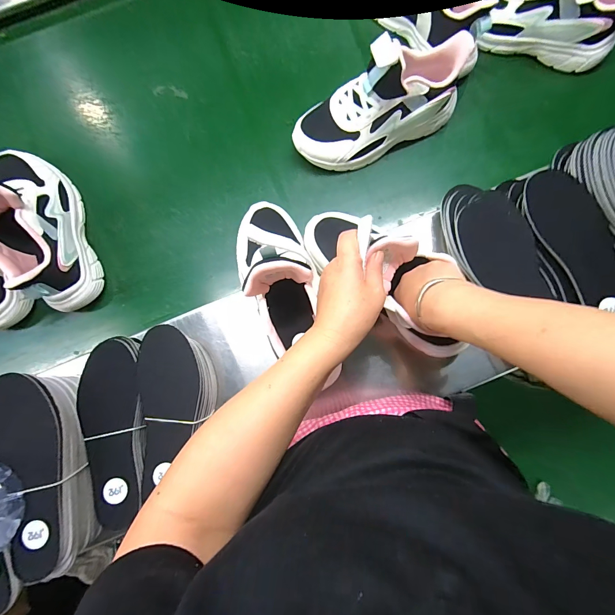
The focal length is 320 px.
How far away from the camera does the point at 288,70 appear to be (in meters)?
0.513

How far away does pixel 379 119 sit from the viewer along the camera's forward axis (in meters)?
0.438

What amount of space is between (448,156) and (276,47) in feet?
1.066

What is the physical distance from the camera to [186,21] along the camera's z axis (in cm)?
52.4

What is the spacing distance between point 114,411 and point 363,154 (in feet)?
1.555

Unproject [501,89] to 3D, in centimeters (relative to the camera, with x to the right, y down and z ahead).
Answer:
(30.5, -34.3, 51.0)

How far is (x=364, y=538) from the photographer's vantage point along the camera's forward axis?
16.5 cm

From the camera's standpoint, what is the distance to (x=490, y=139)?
494mm

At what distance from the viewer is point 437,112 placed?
461 mm

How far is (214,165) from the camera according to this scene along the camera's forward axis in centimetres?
49.8

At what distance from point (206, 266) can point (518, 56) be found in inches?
23.45

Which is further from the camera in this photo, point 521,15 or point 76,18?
point 76,18

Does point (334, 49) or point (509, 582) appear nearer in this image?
point (509, 582)

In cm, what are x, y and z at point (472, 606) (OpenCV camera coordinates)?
(6.7, 12.1, 13.1)

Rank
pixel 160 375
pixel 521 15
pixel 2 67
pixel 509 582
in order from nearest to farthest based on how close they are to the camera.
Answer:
pixel 509 582 < pixel 160 375 < pixel 521 15 < pixel 2 67

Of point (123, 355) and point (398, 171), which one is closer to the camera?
point (123, 355)

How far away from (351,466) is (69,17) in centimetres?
78.4

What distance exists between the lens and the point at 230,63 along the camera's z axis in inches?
20.21

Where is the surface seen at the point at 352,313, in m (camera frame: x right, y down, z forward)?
(0.039, 0.005, 0.283)

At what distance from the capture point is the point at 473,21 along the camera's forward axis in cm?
41.8

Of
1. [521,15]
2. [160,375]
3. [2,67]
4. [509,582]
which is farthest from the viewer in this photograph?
[2,67]

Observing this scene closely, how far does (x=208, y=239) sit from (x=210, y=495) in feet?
1.174

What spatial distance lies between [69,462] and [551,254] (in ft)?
1.982
